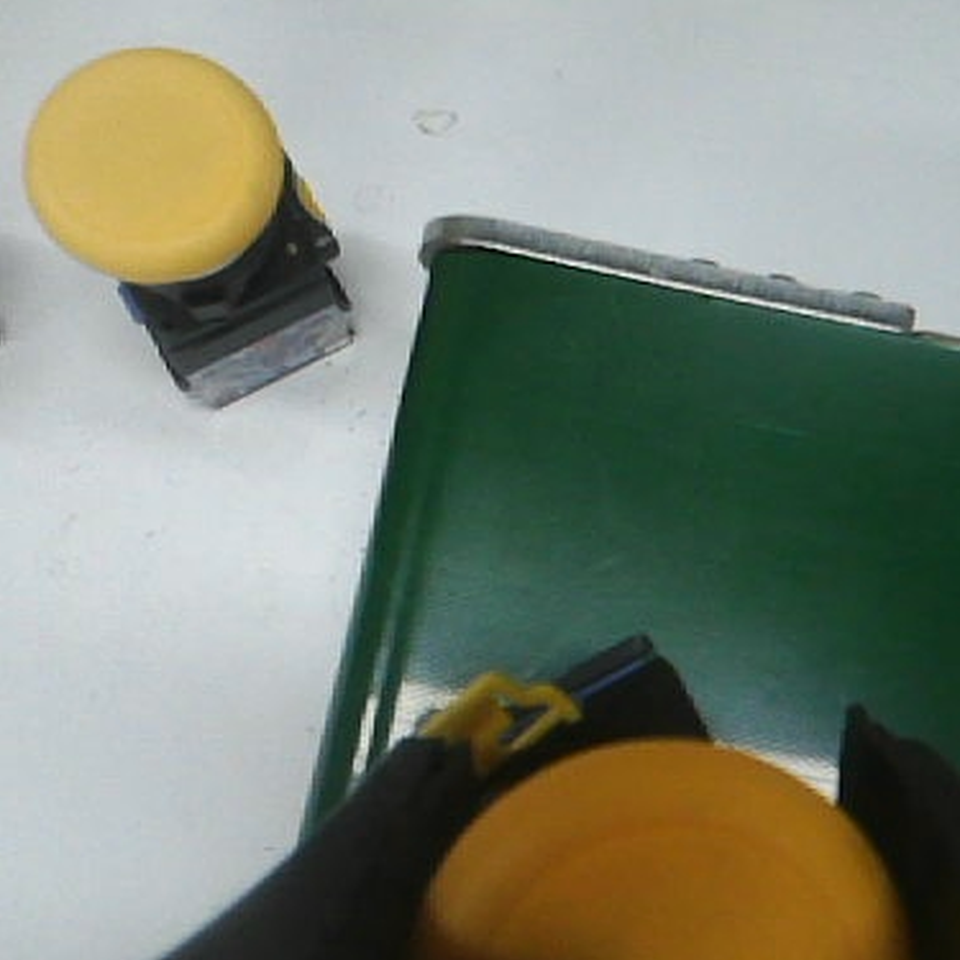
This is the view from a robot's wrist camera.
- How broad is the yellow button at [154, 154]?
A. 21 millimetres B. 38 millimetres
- B. 38 millimetres
